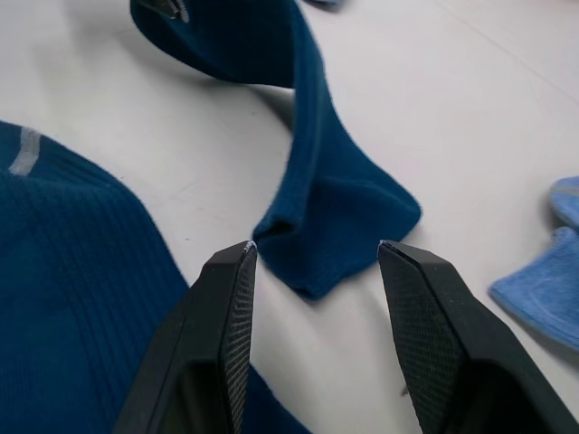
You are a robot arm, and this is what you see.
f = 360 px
which of pixel (504,41) and pixel (302,274) does the camera see from farther away
Tell me briefly.
Answer: Measured from the camera, the farther of pixel (504,41) and pixel (302,274) is pixel (504,41).
i need the depth for the cuff at (335,227)
Tell me briefly.
Answer: From the viewpoint of this photo, the cuff at (335,227) is 14.3 cm away.
Is pixel (47,136) further back in the scene than pixel (400,354)? Return a boolean.
Answer: true
How far are the cuff at (335,227) and pixel (192,358) from each other? Tell me briefly.
Answer: Pixel (192,358) lies at a distance from the cuff at (335,227) of about 9.4 cm.
